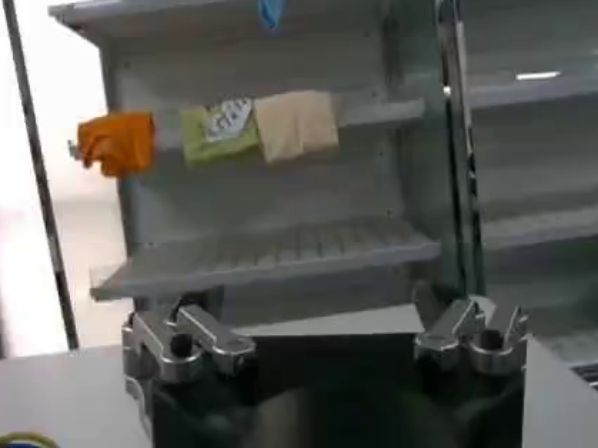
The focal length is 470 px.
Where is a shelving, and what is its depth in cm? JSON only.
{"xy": [171, 268], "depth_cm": 128.6}
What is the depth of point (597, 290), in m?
1.57
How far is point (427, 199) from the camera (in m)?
1.32
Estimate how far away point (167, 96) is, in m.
1.55
